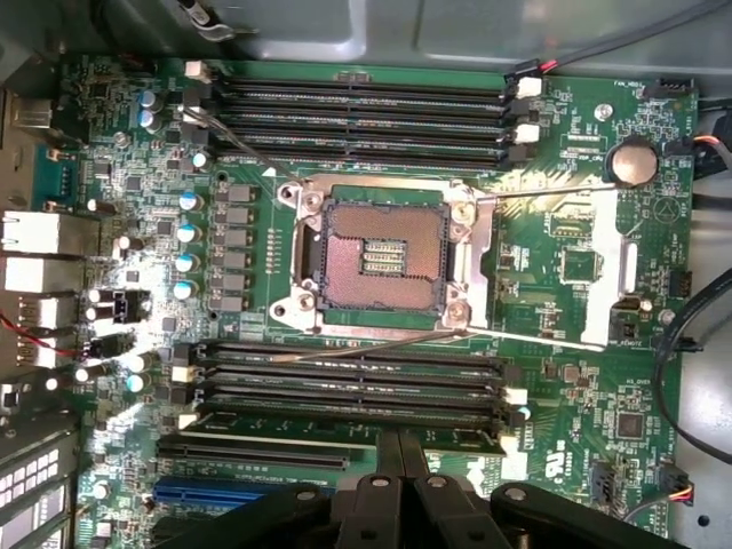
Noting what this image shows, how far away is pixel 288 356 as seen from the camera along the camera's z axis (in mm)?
215

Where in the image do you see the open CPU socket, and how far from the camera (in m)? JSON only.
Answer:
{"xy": [372, 248], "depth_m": 0.213}

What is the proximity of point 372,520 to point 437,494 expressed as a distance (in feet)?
0.064

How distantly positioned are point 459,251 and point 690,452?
152mm

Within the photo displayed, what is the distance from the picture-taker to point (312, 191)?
210 mm

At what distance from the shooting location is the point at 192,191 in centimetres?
21.7

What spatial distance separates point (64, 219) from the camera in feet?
0.629

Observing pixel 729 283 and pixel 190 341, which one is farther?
pixel 190 341

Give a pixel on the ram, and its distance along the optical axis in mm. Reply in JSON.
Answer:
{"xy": [332, 426], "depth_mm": 202}

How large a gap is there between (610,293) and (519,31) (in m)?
0.111

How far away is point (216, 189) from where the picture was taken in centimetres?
21.6

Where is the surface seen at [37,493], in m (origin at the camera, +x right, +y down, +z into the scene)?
(-0.143, 0.093, 0.194)

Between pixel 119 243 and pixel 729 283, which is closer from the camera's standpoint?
pixel 729 283

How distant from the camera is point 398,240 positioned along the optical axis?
0.699 ft

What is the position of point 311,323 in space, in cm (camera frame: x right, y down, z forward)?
(-2.5, 2.0, 21.3)

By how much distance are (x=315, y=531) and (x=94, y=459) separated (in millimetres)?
178

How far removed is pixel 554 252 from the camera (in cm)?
21.2

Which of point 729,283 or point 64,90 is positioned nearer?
point 729,283

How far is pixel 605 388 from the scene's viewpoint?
0.694 feet
